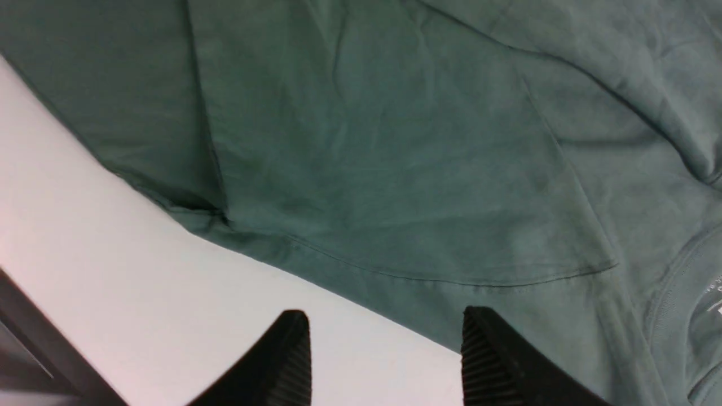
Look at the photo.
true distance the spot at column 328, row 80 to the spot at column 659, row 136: 8.7 in
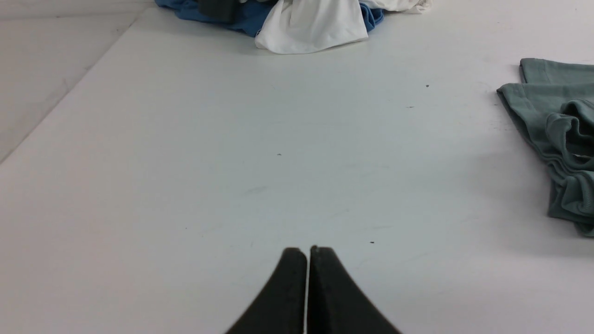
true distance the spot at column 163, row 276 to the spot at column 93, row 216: 3.6 in
